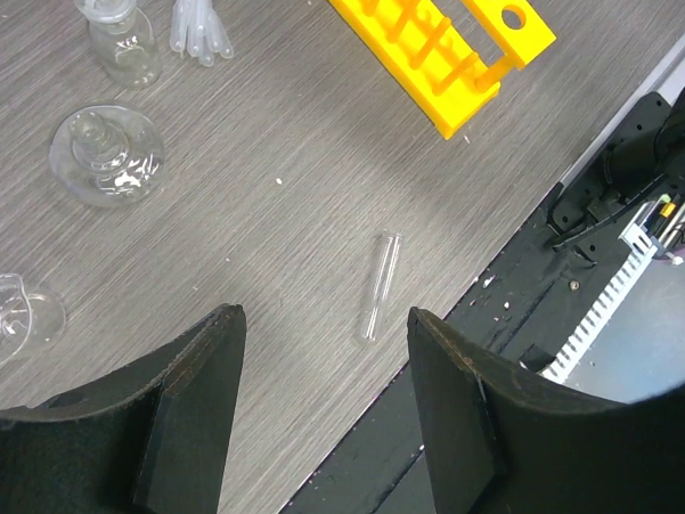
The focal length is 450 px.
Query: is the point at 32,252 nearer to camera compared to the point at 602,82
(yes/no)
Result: yes
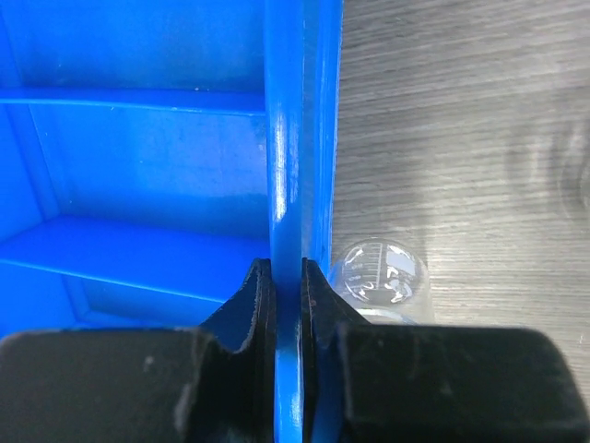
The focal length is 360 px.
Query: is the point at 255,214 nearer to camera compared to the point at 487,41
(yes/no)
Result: no
